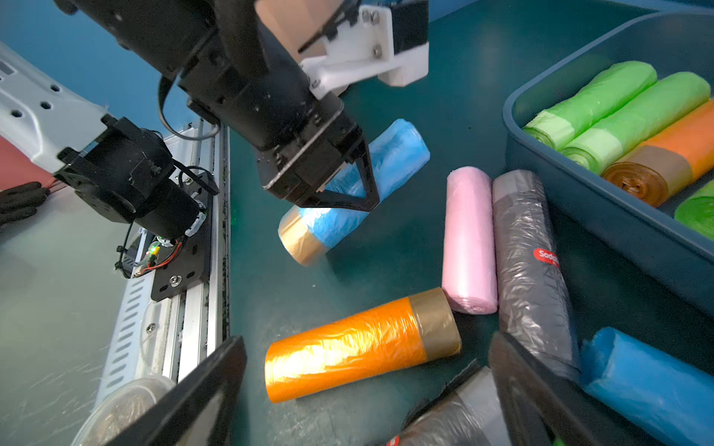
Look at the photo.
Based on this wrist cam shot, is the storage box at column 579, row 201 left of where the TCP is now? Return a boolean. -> False
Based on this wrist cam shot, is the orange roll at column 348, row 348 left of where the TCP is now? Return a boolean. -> True
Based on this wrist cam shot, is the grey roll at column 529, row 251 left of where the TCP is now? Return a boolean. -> False
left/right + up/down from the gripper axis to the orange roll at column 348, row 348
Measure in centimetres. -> 1.1 to the left; 8.3 down
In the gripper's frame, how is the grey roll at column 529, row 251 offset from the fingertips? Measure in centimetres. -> 12.9 to the right; 2.3 down; 10.1 forward
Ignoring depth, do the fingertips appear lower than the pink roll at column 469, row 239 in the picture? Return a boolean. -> True
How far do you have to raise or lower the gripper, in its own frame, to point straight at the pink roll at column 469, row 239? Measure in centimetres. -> 2.9 down
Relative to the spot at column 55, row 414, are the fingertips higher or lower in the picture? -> Higher
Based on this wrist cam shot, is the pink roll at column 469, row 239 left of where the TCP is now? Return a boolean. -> False
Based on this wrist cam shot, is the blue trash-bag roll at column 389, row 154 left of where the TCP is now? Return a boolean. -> False
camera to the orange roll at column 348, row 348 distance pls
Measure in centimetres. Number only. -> 19.0
